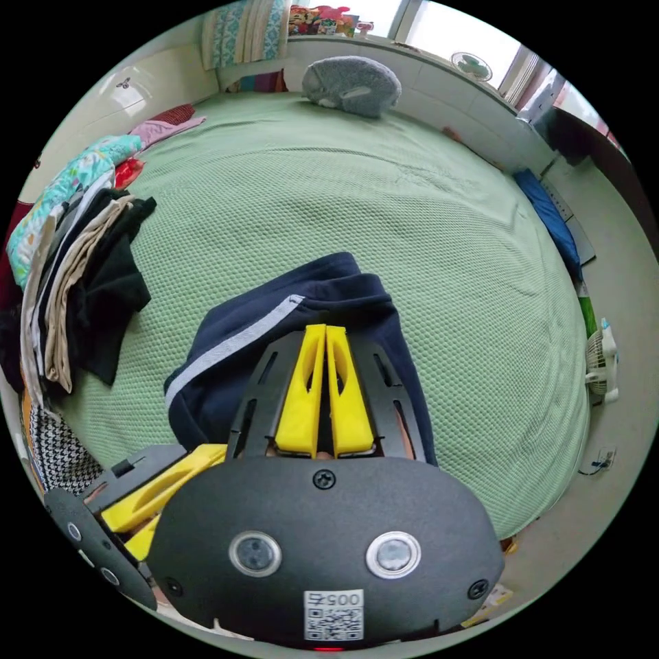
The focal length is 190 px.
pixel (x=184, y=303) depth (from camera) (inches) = 8
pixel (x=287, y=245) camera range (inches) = 10
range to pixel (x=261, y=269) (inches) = 9
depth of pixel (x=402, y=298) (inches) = 10
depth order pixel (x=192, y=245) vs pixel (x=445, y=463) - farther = pixel (x=192, y=245)
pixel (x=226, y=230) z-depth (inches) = 10
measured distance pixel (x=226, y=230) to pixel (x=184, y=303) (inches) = 5
